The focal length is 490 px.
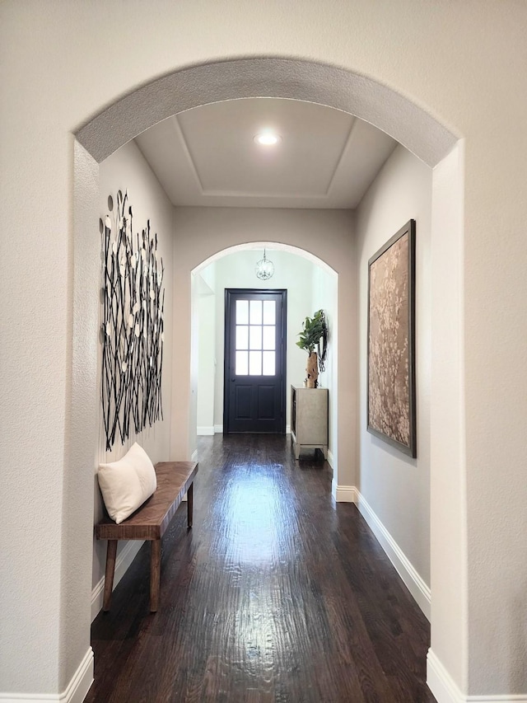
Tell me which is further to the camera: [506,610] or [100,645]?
[100,645]

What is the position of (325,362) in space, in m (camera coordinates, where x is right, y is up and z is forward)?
(0.83, -0.14, 6.51)

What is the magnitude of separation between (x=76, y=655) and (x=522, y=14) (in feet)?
9.11

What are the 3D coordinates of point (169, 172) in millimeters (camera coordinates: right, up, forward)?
(-675, 1278, 3498)

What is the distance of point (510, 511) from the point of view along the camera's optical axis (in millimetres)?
1672

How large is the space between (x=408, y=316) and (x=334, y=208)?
1873 mm

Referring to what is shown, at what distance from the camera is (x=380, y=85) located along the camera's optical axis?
1715mm

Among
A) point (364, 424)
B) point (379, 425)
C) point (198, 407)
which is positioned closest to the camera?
point (379, 425)

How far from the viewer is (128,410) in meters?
2.89

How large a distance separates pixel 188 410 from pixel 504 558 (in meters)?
2.96

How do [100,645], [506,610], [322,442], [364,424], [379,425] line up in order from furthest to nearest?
1. [322,442]
2. [364,424]
3. [379,425]
4. [100,645]
5. [506,610]

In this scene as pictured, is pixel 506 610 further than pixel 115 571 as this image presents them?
No

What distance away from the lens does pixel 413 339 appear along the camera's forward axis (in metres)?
2.67

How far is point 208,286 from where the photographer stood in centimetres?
748

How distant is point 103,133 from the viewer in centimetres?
181

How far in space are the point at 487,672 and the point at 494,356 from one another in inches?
41.6

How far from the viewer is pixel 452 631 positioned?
1.71m

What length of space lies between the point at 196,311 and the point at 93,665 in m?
3.58

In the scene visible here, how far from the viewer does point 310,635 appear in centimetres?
221

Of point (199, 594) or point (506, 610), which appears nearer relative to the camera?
point (506, 610)

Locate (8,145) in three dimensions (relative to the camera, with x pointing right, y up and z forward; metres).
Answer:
(-0.88, 0.71, 1.69)

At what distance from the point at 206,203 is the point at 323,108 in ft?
5.73

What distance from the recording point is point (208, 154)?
322cm
